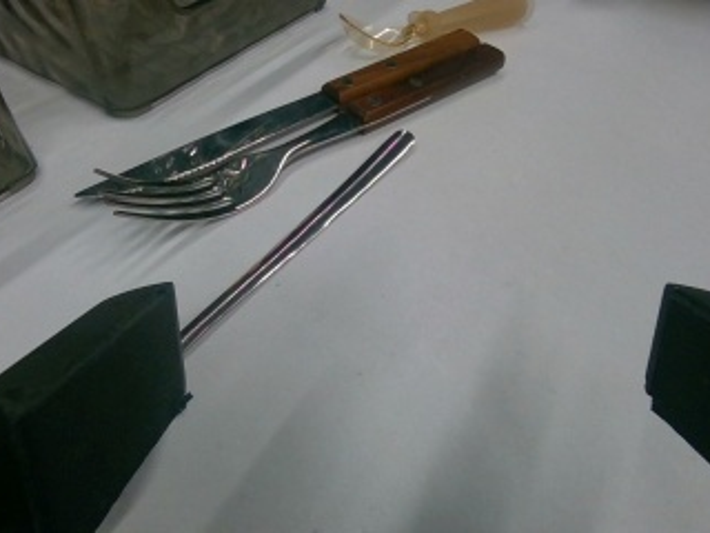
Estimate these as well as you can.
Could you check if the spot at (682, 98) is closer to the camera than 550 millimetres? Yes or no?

yes

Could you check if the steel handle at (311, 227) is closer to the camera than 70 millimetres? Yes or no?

no

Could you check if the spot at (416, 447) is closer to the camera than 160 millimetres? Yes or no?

yes

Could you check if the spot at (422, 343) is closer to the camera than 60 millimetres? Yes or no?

no

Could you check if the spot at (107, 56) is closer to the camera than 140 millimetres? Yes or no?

no

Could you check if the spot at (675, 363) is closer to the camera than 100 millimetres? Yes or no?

yes

